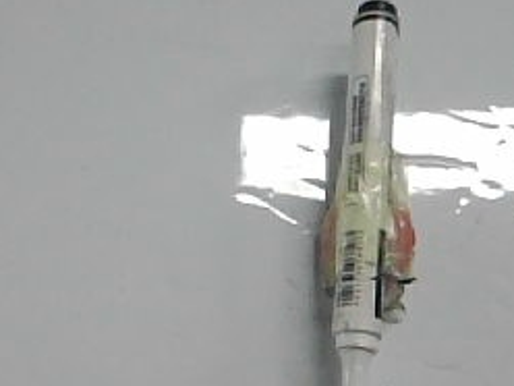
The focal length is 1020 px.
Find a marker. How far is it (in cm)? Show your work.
Pixel: (361, 202)
Edges: (322, 212), (409, 212)
Apparent span = 409 − 322 = 87 px
True span ≈ 2.6 cm
Distance = focal length × true span ÷ apparent span = 1020 × 2.6 ÷ 87 = 30.5 cm
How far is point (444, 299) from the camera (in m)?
0.324
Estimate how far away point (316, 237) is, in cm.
32.9
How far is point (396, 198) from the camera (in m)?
0.312
